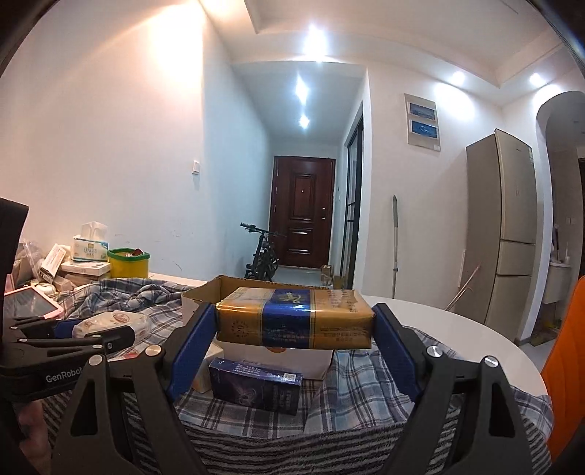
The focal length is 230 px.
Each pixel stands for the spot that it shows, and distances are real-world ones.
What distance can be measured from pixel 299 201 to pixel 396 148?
9.360 feet

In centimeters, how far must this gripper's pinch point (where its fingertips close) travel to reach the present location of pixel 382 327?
5.5

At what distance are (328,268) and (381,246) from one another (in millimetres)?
1950

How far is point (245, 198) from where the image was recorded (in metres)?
2.720

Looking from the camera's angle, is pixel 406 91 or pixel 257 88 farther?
pixel 257 88

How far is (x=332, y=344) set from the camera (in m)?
0.103

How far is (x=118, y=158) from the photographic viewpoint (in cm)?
70.7

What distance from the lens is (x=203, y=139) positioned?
1452 mm

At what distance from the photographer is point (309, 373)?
0.249 m

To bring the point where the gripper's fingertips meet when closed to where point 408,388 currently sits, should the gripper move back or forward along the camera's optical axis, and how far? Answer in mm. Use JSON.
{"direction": "back", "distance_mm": 71}

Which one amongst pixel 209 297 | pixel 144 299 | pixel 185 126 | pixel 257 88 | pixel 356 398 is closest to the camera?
pixel 356 398

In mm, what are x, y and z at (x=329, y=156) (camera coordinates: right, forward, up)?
(758, 4114, 1720)

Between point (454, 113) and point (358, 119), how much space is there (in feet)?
3.757

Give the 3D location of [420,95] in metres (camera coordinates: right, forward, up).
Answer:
(1.149, 1.427, 1.325)

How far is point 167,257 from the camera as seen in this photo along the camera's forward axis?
47.28 inches

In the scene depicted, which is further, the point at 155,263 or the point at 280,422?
the point at 155,263

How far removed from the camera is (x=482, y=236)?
1.281 metres

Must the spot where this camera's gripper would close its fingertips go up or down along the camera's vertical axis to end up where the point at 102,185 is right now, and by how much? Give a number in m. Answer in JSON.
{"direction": "up", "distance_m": 0.273}

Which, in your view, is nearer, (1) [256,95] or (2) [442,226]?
(2) [442,226]

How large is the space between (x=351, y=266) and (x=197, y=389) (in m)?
2.624

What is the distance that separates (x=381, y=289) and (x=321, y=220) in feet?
9.163

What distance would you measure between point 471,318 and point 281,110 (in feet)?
10.664

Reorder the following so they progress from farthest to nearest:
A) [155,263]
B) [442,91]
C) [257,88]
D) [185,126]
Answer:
[257,88]
[442,91]
[185,126]
[155,263]

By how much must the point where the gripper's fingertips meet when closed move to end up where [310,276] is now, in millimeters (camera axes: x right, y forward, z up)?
(324, 3589, -504)

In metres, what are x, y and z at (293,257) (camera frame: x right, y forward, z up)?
(0.052, 4.379, -0.254)

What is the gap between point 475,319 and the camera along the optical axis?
1224mm

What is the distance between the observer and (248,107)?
2323 mm
